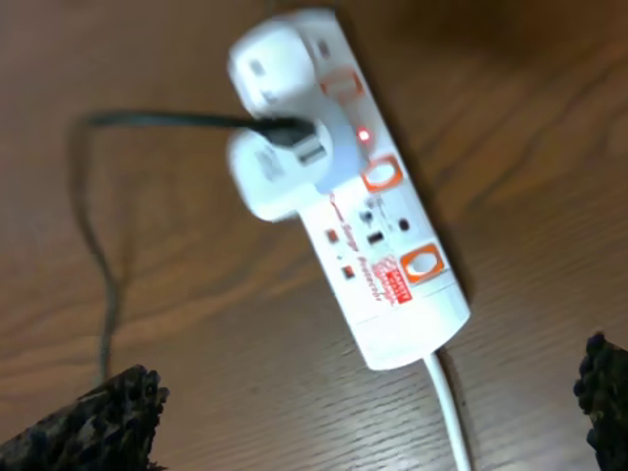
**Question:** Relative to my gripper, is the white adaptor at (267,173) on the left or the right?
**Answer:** I'm going with left.

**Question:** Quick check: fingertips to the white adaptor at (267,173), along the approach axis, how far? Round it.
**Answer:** The white adaptor at (267,173) is 14 centimetres ahead.

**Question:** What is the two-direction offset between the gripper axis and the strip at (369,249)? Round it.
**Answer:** Move 1 centimetre right and 4 centimetres down.

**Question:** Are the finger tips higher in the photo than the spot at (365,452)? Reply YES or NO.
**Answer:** YES.

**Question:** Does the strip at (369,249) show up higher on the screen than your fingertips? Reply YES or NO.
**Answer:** YES.

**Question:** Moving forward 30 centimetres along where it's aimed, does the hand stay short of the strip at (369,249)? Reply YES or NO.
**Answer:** NO

